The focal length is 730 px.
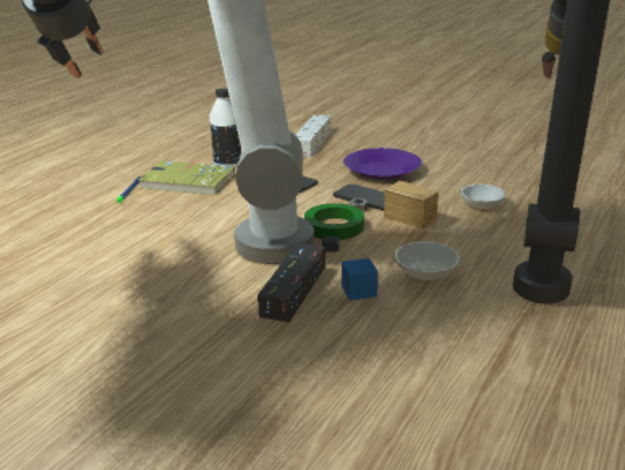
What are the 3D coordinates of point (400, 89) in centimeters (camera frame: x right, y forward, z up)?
(26.6, 225.8, 43.3)

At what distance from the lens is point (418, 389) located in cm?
95.7

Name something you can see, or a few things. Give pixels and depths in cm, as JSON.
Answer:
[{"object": "bowl", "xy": [426, 260], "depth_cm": 126.6}, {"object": "box", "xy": [313, 133], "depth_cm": 177.6}, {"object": "block", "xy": [360, 279], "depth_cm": 115.1}, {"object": "plate", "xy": [382, 162], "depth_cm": 169.8}]

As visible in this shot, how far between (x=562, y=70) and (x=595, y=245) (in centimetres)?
42.2

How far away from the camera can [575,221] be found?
1.095m

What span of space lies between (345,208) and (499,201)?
0.994 ft

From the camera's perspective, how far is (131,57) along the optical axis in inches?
106.07

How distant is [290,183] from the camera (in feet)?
4.006

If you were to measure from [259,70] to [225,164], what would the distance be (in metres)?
0.529

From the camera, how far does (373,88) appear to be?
2.279 metres

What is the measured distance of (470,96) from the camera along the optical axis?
7.166ft

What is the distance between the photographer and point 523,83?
2.301 m

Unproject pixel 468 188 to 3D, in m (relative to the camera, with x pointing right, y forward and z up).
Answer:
(0.318, 1.507, 0.092)

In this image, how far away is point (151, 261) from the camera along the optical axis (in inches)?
50.87

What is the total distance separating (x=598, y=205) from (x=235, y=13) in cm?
81.9
